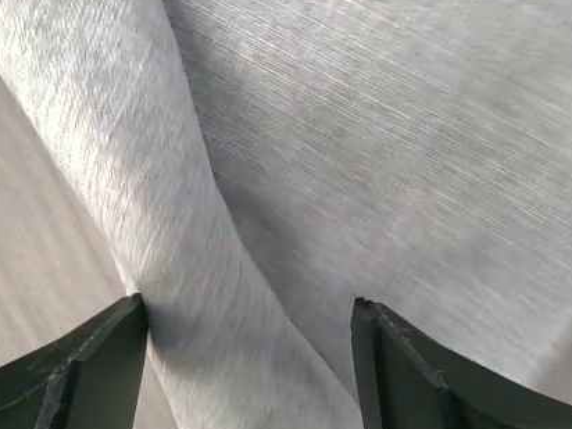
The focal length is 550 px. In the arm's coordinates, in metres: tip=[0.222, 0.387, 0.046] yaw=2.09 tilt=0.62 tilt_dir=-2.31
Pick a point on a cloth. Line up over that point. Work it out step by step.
Cloth: pixel (431, 117)
Where the gripper would land: (258, 302)
Error right in the picture ≈ 0.044 m
Error up in the picture ≈ 0.052 m
Picture right, in the arm's axes = (cos(yaw), sin(yaw)) = (cos(2.09), sin(2.09)) = (-0.496, 0.868)
Picture up, in the arm's axes = (-sin(yaw), cos(yaw)) = (-0.868, -0.496)
Move = error right × picture right + error up × picture up = 0.044 × (-0.496, 0.868) + 0.052 × (-0.868, -0.496) = (-0.067, 0.012) m
Target = tip + move = (0.222, 0.387) + (-0.067, 0.012) = (0.155, 0.399) m
Length of the move = √((-0.067)² + 0.012²) = 0.068 m
Already lined up (within 0.02 m)? 0.068 ≥ 0.02, so no
